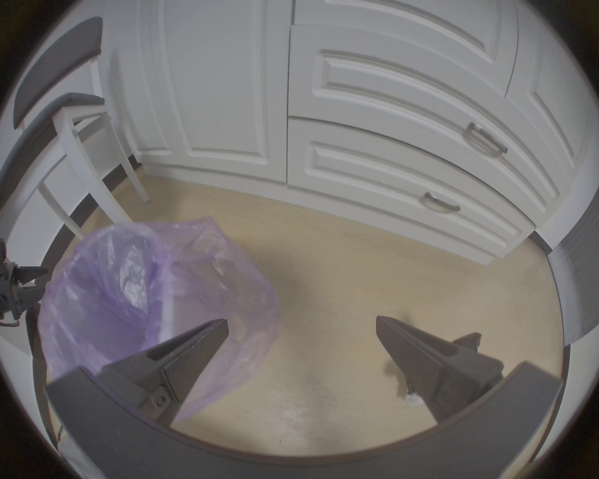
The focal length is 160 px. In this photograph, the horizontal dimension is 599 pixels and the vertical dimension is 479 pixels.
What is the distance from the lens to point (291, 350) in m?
0.273

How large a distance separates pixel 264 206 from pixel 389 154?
1.216 feet

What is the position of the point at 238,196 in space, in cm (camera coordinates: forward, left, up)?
(51.7, 20.3, 14.6)

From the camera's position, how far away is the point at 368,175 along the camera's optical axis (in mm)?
340

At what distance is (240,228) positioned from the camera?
1.440 ft

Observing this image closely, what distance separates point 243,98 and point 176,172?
46.5 centimetres

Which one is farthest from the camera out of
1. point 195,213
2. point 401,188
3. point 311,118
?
point 195,213

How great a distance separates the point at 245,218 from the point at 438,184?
513 millimetres

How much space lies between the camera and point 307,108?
263 mm

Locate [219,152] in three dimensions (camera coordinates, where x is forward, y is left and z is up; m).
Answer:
(0.411, 0.233, 0.257)

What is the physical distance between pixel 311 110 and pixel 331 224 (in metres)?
0.298

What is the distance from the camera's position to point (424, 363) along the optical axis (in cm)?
4.6

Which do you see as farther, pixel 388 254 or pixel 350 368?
pixel 388 254

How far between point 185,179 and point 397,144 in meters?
0.721

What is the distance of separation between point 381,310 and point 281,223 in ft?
1.119

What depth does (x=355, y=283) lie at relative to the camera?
0.364m

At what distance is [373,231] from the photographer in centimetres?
46.0

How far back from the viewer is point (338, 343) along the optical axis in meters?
0.284

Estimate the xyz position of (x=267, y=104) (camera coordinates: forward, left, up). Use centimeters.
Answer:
(27.4, 6.6, 28.6)

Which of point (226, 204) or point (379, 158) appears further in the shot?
point (226, 204)

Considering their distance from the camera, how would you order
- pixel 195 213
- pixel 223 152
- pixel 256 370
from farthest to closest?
pixel 195 213, pixel 223 152, pixel 256 370

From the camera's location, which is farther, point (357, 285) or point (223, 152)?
point (223, 152)

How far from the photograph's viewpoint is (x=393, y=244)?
43.5cm
